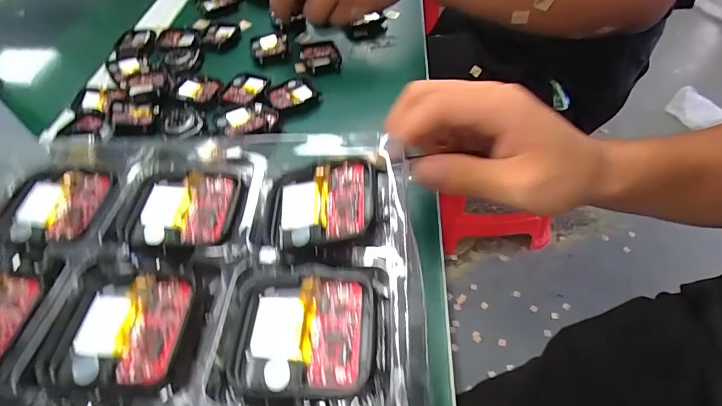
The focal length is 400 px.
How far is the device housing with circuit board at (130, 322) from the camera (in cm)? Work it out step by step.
Endpoints: (50, 382), (193, 279)
Actual size ≈ 5.5 cm
Apparent size = sqrt((193 - 50)^2 + (382 - 279)^2) = 176 px
Distance = focal length * actual size / apparent size = 400 * 5.5 / 176 = 12.5 cm
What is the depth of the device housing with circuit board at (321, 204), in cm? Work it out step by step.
Endpoints: (272, 204), (373, 204)
Actual size ≈ 3.8 cm
Apparent size = 373 - 272 = 101 px
Distance = focal length * actual size / apparent size = 400 * 3.8 / 101 = 15.0 cm
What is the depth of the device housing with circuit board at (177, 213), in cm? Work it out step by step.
Endpoints: (133, 220), (233, 220)
Actual size ≈ 3.9 cm
Apparent size = 233 - 133 = 100 px
Distance = focal length * actual size / apparent size = 400 * 3.9 / 100 = 15.6 cm
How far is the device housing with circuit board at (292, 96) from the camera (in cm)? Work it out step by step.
Endpoints: (266, 99), (318, 91)
Actual size ≈ 4.7 cm
Apparent size = sqrt((318 - 266)^2 + (99 - 91)^2) = 53 px
Distance = focal length * actual size / apparent size = 400 * 4.7 / 53 = 35.5 cm
